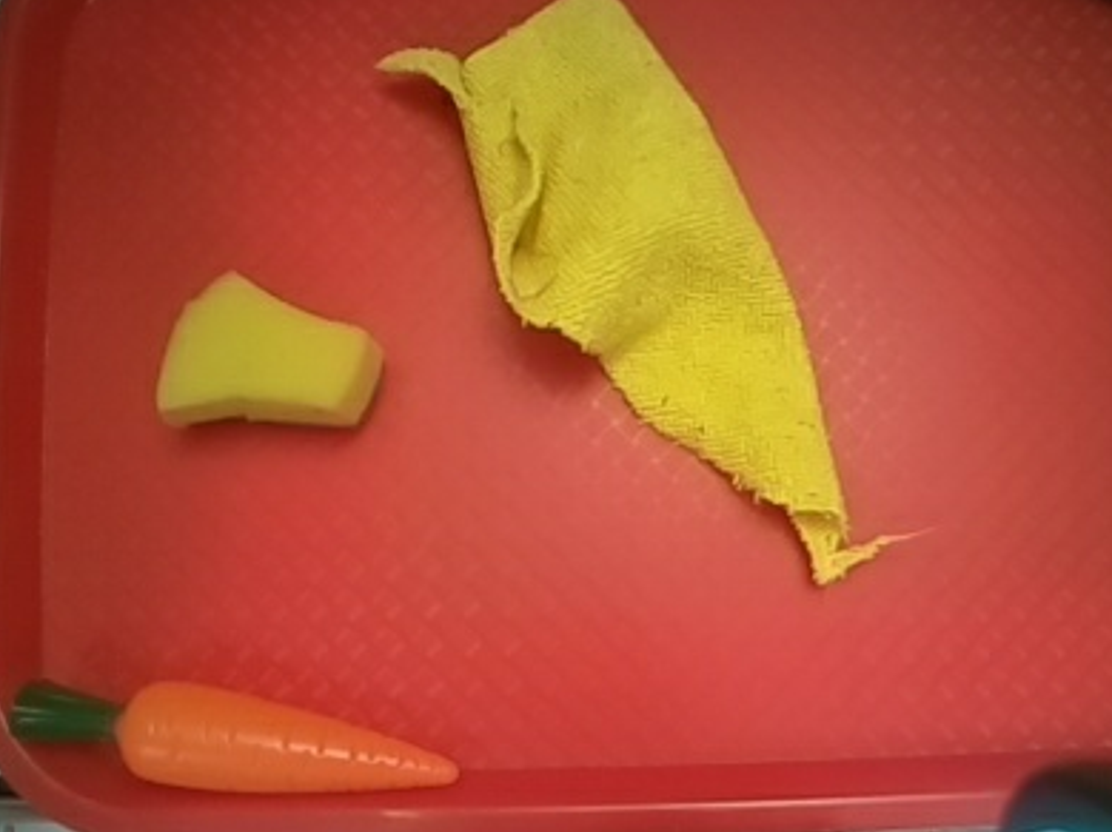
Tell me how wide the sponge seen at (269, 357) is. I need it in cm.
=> I'd put it at 3.9 centimetres.
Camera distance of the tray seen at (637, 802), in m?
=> About 0.267 metres from the camera.
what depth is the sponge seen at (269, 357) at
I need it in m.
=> Around 0.278 metres.
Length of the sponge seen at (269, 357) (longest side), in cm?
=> 6.6 centimetres.
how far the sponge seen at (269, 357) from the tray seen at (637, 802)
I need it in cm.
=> My estimate is 17.0 centimetres.
